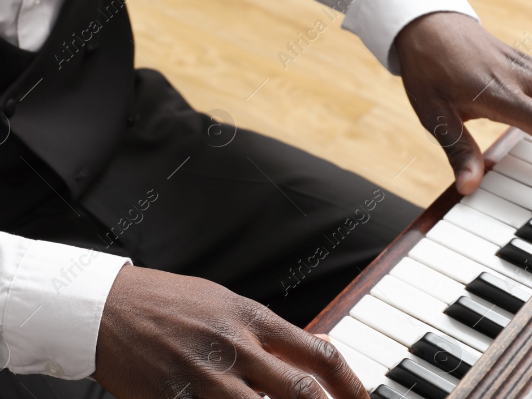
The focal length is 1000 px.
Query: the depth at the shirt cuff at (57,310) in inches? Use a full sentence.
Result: The shirt cuff at (57,310) is at a depth of 29.9 in.
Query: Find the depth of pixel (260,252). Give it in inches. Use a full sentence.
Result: The estimated depth of pixel (260,252) from the camera is 41.9 in.
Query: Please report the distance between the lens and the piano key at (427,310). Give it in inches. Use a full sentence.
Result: The piano key at (427,310) has a depth from the camera of 33.2 in.
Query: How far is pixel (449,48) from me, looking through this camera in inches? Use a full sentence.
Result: The range from the camera to pixel (449,48) is 39.4 in.
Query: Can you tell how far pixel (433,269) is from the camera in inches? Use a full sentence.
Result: The distance from the camera to pixel (433,269) is 34.5 in.
